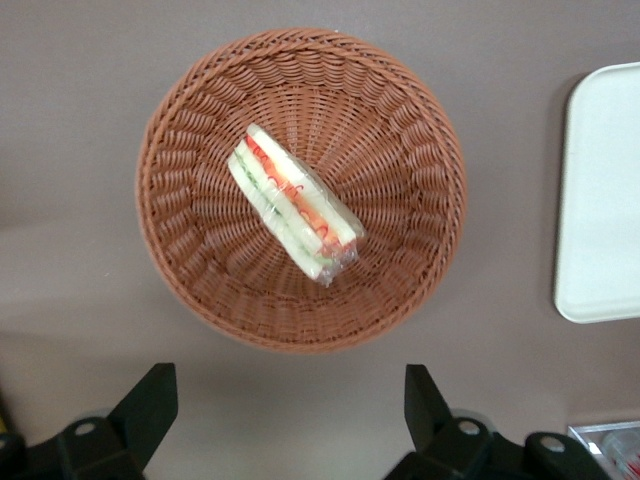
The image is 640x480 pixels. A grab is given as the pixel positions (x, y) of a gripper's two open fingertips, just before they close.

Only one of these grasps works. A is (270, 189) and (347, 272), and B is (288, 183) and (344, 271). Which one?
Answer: A

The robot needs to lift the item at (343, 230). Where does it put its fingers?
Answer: [[268, 259], [342, 173]]

